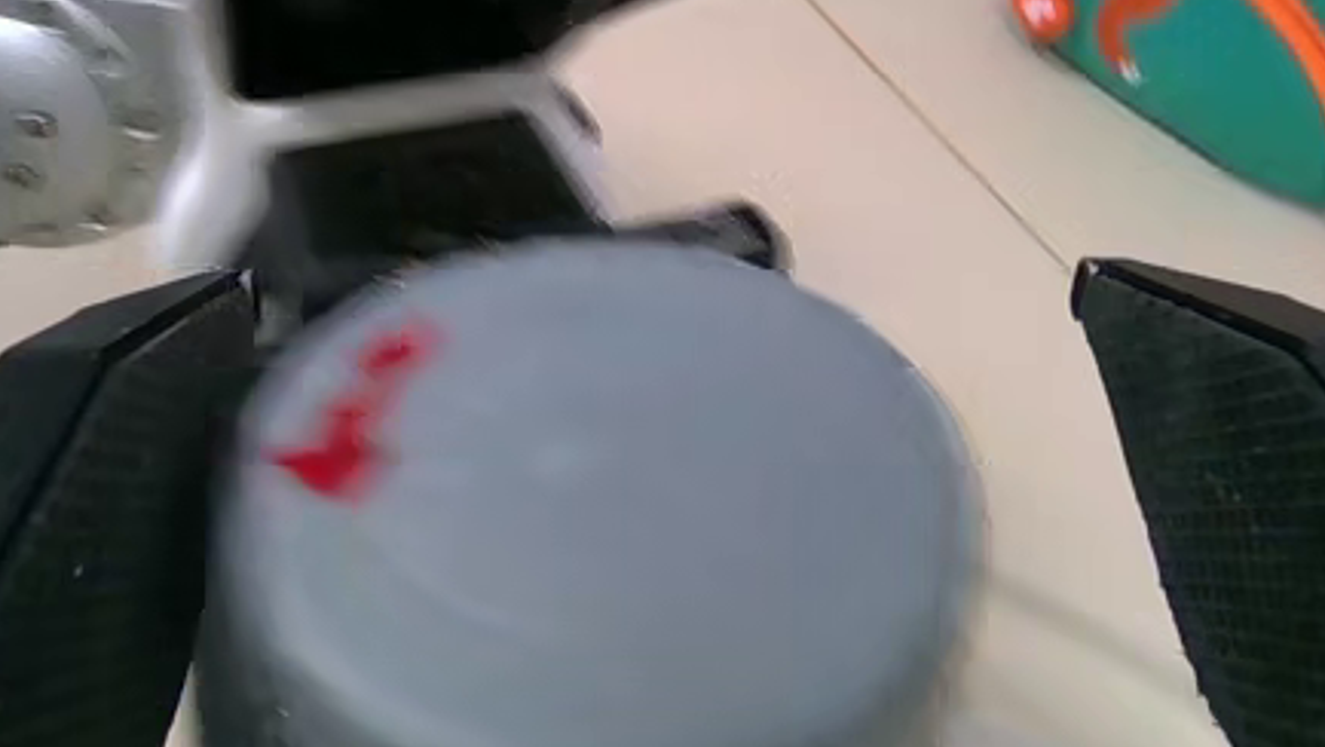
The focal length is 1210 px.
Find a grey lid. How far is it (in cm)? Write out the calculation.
Location: (641, 574)
Endpoints: (221, 532), (971, 556)
Apparent size = sqrt((971 - 221)^2 + (556 - 532)^2) = 750 px
Physical size: about 4.8 cm
Distance from the camera = focal length * physical size / apparent size = 1210 * 4.8 / 750 = 7.7 cm
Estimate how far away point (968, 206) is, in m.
0.461
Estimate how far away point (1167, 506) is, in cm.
8.6
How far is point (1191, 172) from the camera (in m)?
0.485
